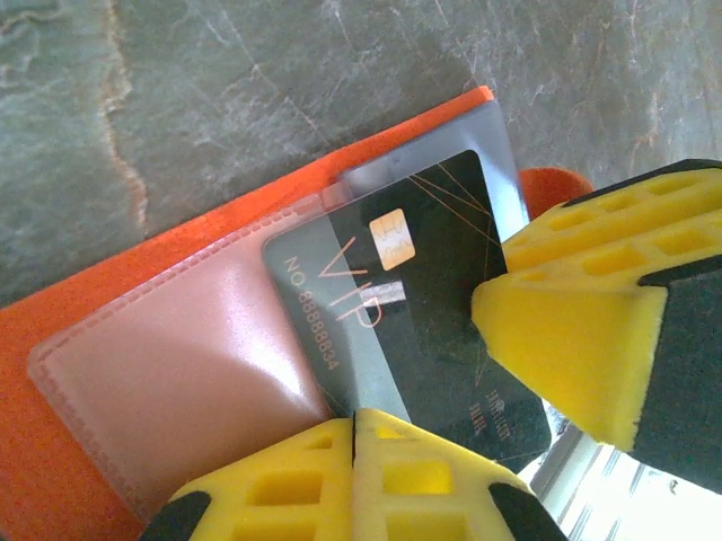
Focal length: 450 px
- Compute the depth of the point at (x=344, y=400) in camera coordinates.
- About 9.1 centimeters.
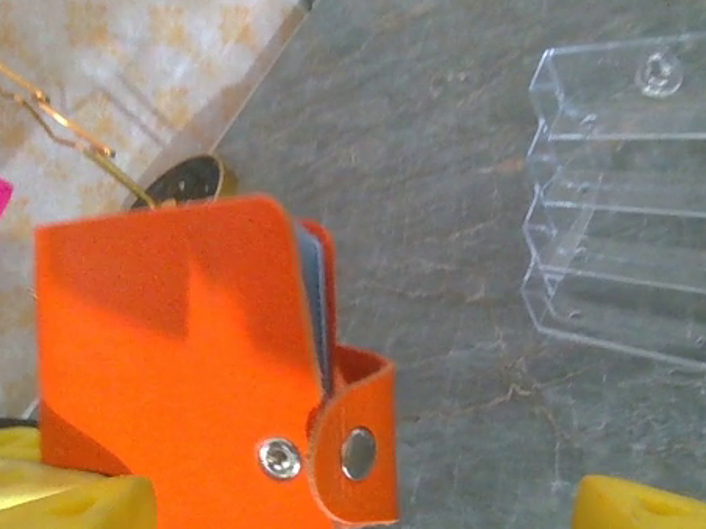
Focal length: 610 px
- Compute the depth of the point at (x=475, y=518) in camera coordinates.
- About 28.4 centimeters.
